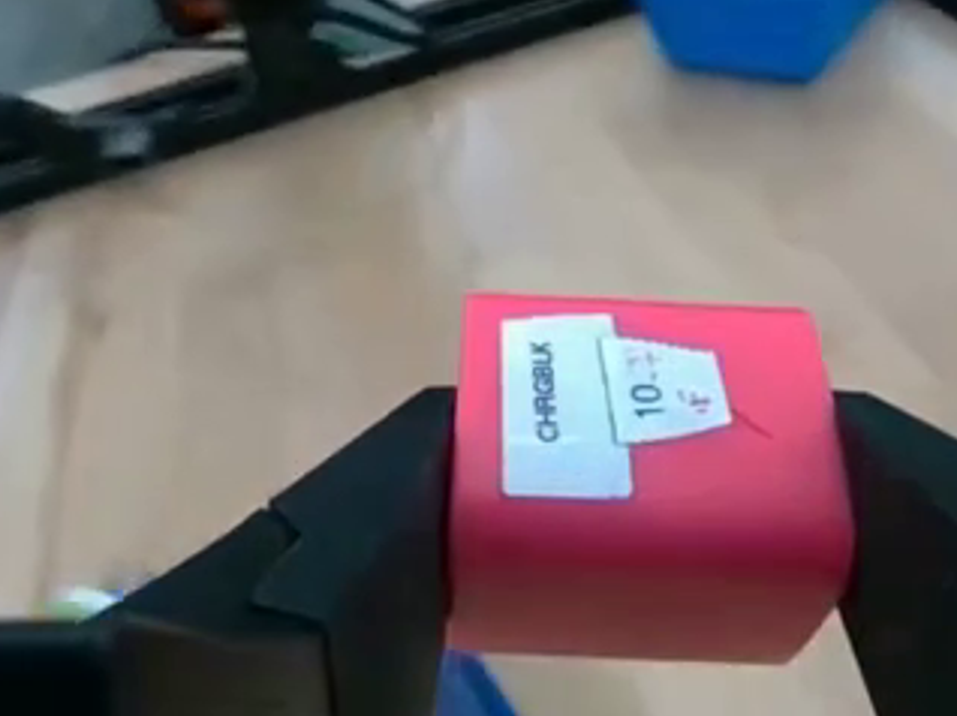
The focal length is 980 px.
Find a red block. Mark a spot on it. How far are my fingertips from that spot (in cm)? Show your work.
Where the fingertips would meet: at (631, 424), depth ≈ 10.9 cm
Red block: at (663, 552), depth ≈ 8.9 cm
Ahead = object depth − fingertip depth = 8.9 − 10.9 = -2.0 cm
Right of the fingertips ≈ 0.1 cm
Down from the fingertips ≈ 0.8 cm
Straight-line distance = √(ahead² + right² + down²) = √((-2.0)² + 0.1² + 0.8²) = 2.2 cm
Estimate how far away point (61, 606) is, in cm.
34.0
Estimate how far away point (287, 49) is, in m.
0.586
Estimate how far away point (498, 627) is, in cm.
9.8
